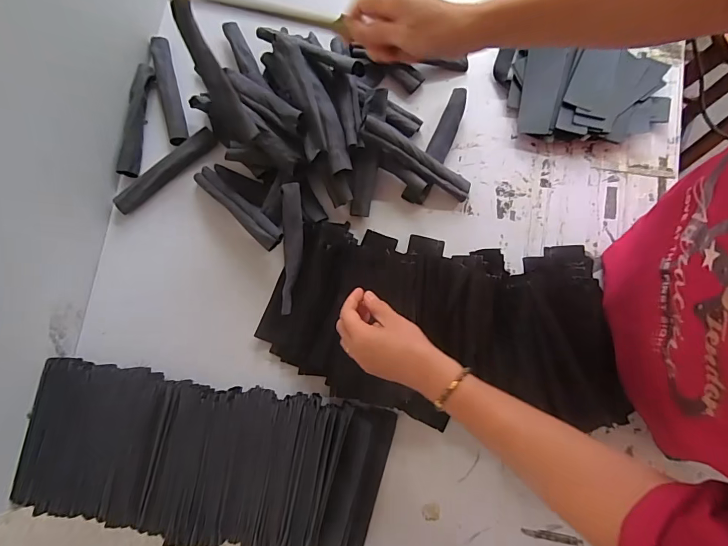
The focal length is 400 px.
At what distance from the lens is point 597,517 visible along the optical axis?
304 mm

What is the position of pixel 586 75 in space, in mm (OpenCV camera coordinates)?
(330, -292, 586)

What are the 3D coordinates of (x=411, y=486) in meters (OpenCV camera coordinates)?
(0.066, 0.299, 0.555)

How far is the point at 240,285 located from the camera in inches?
24.96

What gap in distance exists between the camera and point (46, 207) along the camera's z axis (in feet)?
1.92

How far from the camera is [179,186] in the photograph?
638 millimetres

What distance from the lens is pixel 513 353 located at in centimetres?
49.1

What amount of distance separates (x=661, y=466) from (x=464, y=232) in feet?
1.37

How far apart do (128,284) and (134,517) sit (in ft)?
1.09

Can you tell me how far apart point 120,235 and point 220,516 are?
0.45 meters

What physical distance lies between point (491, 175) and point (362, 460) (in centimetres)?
46.5

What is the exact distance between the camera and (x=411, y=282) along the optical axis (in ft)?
1.75

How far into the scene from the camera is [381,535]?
1.791 feet

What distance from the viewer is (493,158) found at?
2.048ft

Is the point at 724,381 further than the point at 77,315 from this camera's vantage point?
No

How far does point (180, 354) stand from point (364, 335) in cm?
35.2

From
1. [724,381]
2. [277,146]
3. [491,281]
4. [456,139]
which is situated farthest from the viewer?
[456,139]

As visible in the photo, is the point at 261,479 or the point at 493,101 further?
the point at 493,101

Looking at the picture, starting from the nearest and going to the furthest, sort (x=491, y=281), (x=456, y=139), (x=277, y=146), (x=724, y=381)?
(x=724, y=381)
(x=491, y=281)
(x=277, y=146)
(x=456, y=139)

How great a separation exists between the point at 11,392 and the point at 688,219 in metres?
0.81

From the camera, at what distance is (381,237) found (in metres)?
0.61

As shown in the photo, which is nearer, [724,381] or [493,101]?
[724,381]

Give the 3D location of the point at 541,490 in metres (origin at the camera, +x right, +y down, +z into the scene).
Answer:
(0.147, 0.180, 0.327)
